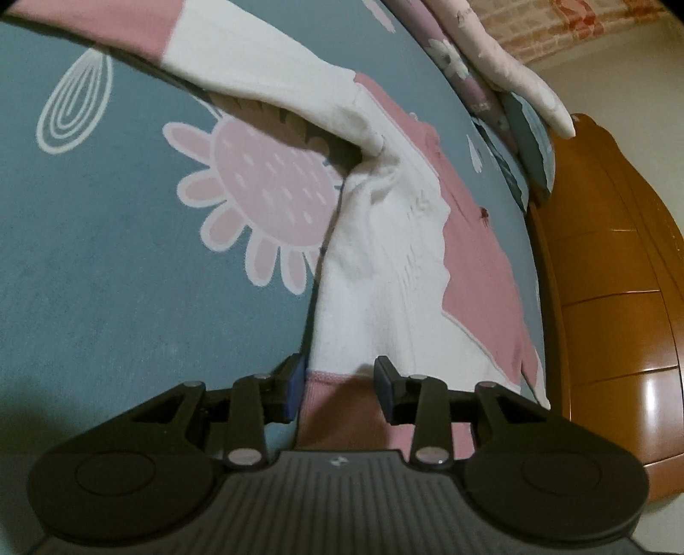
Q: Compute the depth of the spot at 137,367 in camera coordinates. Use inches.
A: approximately 4.0 in
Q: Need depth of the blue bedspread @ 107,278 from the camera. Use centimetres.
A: approximately 9.9 cm
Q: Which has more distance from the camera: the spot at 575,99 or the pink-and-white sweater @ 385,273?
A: the spot at 575,99
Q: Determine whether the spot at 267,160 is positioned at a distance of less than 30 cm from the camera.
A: yes
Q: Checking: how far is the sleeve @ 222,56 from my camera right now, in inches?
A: approximately 5.9 in
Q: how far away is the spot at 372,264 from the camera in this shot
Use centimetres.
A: approximately 19.9 cm
